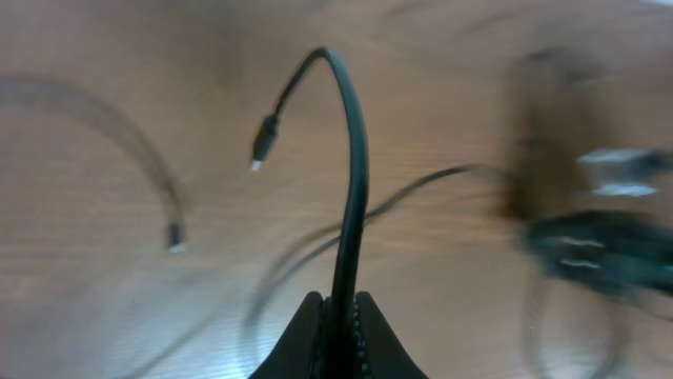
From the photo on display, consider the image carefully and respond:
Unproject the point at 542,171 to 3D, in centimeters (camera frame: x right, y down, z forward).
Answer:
(26.5, -2.5, 44.4)

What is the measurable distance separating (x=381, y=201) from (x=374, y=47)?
16.6cm

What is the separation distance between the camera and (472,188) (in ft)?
1.319

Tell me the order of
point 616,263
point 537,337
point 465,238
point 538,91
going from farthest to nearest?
point 538,91
point 537,337
point 465,238
point 616,263

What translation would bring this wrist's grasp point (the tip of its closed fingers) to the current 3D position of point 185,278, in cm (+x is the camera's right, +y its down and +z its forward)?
(-13.0, 4.1, 19.4)

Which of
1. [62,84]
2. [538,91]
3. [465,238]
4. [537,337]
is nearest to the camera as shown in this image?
[62,84]

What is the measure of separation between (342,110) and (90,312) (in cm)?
27.9

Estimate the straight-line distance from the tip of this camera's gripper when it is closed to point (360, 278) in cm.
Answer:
25.6

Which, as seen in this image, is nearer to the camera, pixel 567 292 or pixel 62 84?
pixel 62 84

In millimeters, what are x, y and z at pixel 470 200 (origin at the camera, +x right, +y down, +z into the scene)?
(154, 12, 400)

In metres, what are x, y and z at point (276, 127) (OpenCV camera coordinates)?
(-0.060, -0.059, 0.325)

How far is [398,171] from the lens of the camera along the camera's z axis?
1.210ft

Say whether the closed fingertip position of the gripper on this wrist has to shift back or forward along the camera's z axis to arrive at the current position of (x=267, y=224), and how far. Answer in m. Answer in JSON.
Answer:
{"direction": "forward", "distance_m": 0.221}

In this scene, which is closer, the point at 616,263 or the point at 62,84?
the point at 62,84

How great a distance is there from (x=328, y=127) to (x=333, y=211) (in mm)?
84

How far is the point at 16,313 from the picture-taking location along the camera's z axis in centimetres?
24.9

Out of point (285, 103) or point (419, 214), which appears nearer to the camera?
point (285, 103)

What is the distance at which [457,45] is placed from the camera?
1.343 ft

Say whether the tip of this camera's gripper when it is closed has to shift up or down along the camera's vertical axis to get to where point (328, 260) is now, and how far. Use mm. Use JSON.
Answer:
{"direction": "down", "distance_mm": 35}

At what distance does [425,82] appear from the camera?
1.277ft

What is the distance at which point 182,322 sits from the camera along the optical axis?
286 millimetres

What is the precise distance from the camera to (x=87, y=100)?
0.273 metres

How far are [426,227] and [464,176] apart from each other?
8.0 cm

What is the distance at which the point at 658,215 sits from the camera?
52.4 cm

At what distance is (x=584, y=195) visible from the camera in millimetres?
469

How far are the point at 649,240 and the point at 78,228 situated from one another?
479 millimetres

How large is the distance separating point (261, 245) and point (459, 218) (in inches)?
8.83
